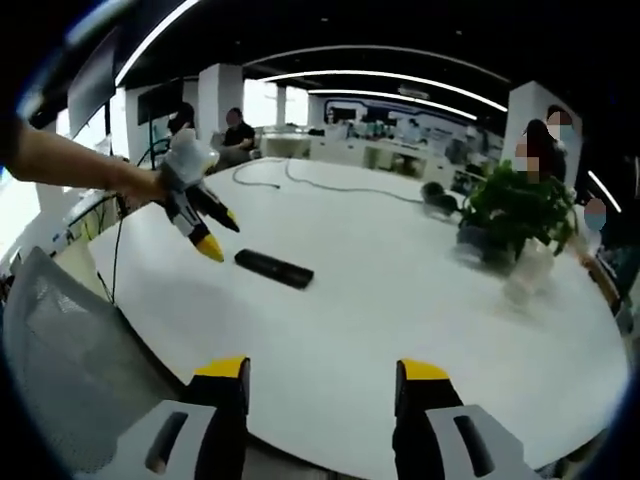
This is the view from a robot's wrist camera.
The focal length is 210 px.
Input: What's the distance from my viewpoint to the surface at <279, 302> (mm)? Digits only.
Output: 305
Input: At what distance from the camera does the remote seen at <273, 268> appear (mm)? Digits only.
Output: 349
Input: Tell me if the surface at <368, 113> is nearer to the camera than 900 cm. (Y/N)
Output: Y
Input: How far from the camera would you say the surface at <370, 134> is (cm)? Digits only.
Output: 461.2
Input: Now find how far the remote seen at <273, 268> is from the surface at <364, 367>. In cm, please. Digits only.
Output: 21.3
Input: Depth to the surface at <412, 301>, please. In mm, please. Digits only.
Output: 316
